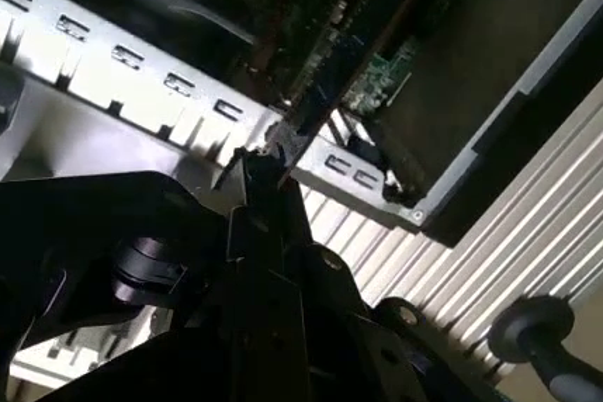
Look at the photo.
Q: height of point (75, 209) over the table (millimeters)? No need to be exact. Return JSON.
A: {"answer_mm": 306}
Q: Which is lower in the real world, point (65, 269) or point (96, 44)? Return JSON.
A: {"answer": "point (96, 44)"}
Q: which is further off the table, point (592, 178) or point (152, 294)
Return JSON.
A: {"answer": "point (152, 294)"}
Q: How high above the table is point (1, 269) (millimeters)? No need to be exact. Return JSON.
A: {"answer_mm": 326}
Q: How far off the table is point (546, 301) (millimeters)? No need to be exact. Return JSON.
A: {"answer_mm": 0}
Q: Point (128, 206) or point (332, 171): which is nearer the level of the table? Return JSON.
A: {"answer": "point (332, 171)"}
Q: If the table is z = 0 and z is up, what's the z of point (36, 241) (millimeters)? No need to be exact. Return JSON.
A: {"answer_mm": 317}
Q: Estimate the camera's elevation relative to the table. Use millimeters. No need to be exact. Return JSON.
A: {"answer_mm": 387}
